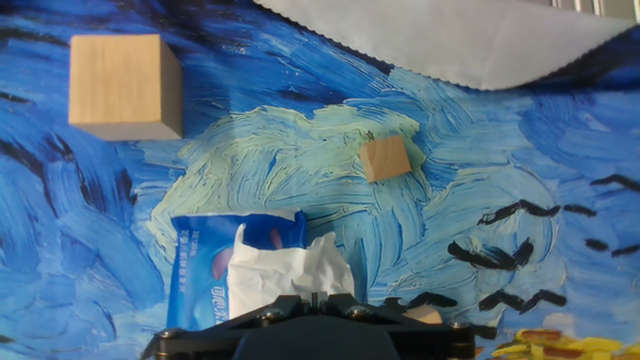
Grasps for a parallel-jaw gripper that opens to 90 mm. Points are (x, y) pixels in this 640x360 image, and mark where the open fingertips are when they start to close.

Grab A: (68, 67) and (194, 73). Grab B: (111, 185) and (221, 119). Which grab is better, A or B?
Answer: A

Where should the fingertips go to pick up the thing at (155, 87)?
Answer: [[131, 33], [143, 154]]

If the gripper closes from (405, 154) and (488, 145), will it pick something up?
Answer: No

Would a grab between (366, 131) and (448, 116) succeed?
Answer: No

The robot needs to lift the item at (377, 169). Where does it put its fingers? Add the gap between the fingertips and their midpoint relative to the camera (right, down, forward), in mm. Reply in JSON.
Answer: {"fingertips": [[349, 170], [412, 152]], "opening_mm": 52, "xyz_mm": [46, -12, 355]}

